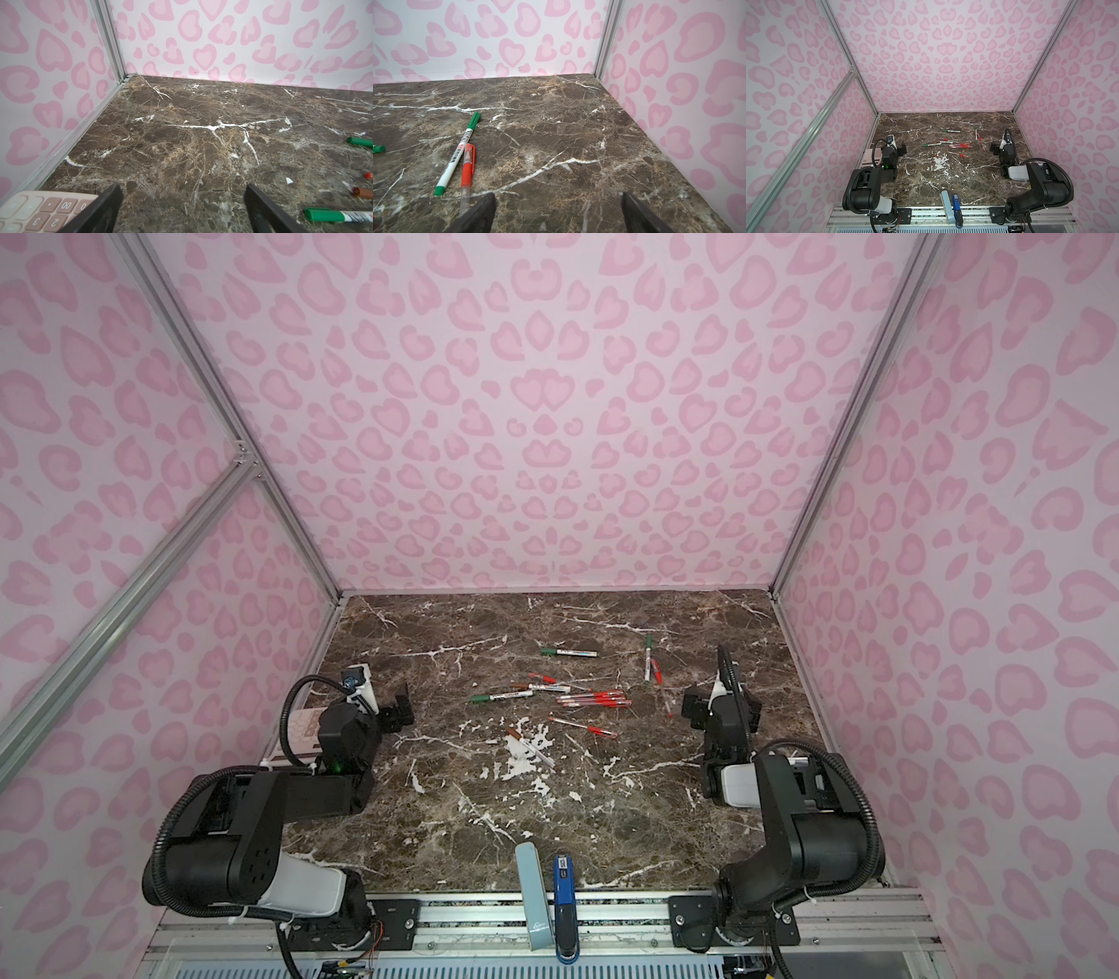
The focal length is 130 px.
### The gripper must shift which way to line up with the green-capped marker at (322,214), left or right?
It's right for the green-capped marker at (322,214).

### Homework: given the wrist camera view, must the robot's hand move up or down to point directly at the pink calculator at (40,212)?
It has to go down to point at the pink calculator at (40,212).

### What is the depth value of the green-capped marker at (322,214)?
Maybe 162 millimeters.

